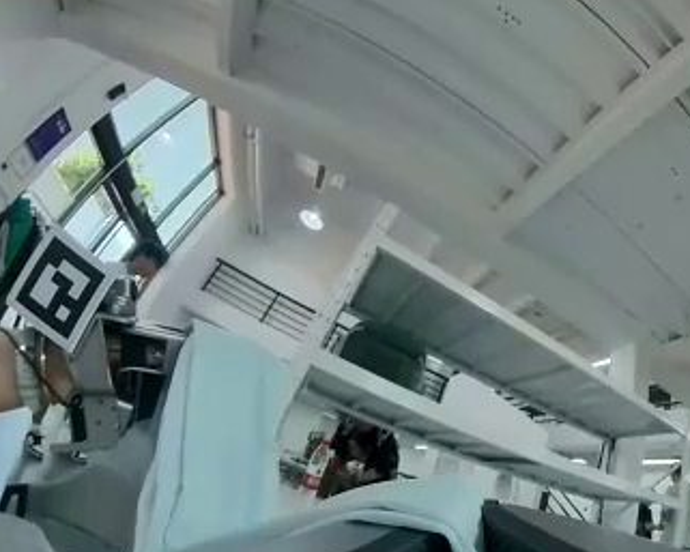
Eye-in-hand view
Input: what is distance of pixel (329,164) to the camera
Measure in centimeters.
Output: 207.0 cm
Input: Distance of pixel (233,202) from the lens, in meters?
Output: 7.483 m
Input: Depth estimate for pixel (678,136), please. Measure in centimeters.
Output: 94.6 cm
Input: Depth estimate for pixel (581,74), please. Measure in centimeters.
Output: 110.1 cm
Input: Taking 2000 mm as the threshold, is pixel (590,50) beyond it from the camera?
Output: no
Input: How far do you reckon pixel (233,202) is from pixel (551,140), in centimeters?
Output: 701.8 cm
